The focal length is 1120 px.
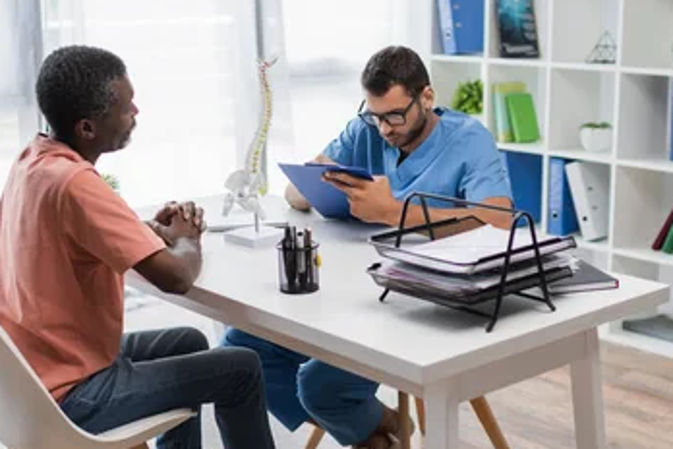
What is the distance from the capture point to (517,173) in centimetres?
432

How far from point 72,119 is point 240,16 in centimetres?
246

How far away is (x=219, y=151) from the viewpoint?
465 cm

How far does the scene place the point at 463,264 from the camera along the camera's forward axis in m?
1.87

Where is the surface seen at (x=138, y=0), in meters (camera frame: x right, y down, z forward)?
(-0.75, -0.85, 4.33)

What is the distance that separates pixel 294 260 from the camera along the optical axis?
2103 millimetres

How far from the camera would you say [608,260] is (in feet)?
13.4

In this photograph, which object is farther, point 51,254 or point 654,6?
point 654,6

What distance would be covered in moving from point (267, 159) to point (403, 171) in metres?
2.03

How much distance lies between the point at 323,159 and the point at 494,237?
95cm

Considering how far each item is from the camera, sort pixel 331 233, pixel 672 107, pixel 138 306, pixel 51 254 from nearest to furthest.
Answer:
pixel 51 254 < pixel 331 233 < pixel 672 107 < pixel 138 306

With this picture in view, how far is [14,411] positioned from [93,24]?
8.21 ft

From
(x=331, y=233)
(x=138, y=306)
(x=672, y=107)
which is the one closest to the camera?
(x=331, y=233)

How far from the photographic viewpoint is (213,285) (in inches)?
87.0

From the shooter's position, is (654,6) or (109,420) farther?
(654,6)

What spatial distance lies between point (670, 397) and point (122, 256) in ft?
6.75

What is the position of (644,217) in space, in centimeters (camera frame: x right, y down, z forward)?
(112, -3, 404)

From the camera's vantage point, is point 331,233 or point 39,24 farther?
point 39,24

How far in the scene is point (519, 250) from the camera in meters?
1.91

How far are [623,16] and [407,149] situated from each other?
1.38 m

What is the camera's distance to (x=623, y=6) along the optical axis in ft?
12.4

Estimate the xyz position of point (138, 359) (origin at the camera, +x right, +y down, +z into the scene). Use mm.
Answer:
(-436, 296, 2481)

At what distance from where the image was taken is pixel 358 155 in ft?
9.69
